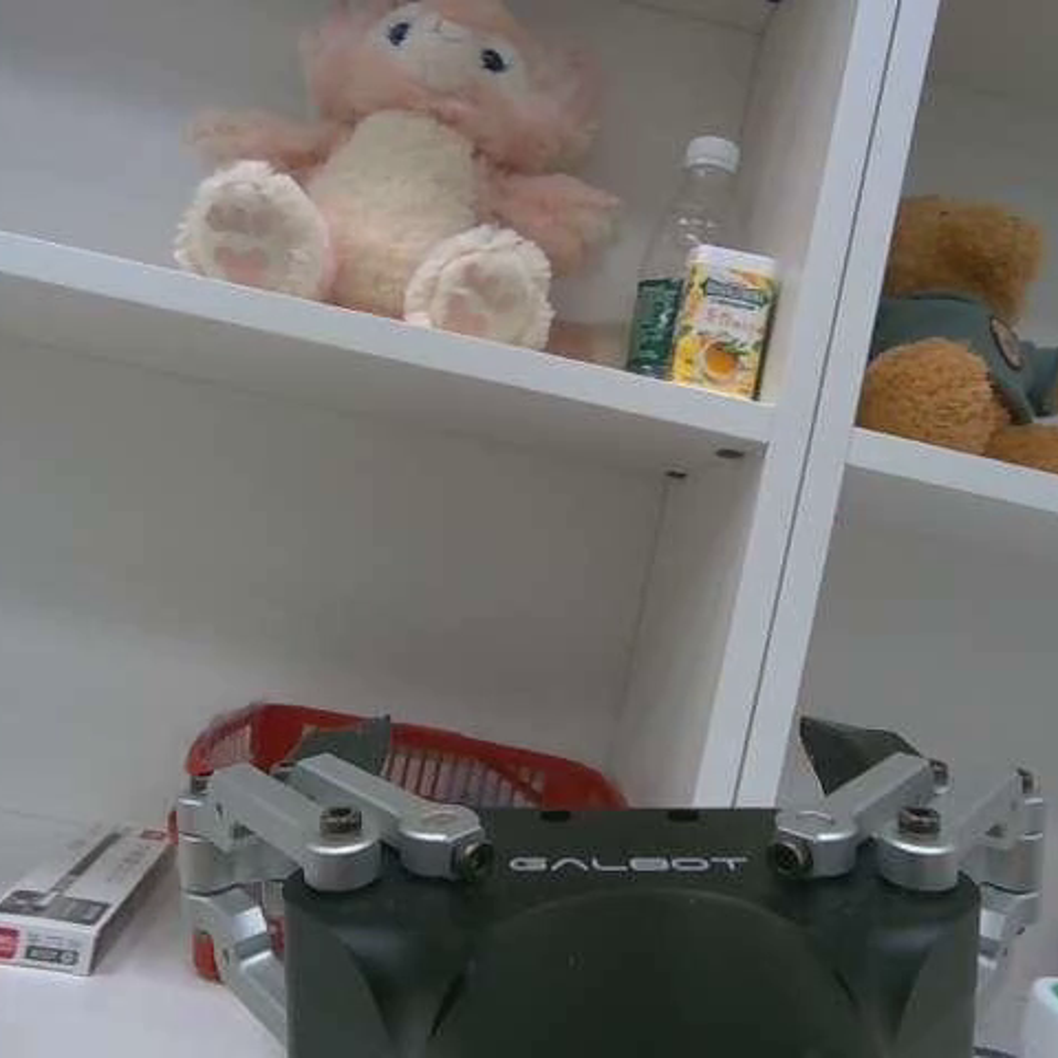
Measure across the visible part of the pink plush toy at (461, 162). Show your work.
Actual size ≈ 22.2 cm
Edge pixels: (241, 112), (613, 198)
Apparent size = √((613 − 241)² + (198 − 112)²) = 382 px
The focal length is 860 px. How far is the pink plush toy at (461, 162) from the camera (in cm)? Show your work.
Depth = focal length × actual size / apparent size = 860 × 22.2 / 382 = 50.0 cm
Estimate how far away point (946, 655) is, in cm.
65.2
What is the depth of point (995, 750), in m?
0.657
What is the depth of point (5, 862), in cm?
52.6
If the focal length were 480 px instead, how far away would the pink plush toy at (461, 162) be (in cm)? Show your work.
Depth = focal length × actual size / apparent size = 480 × 22.2 / 382 = 27.9 cm
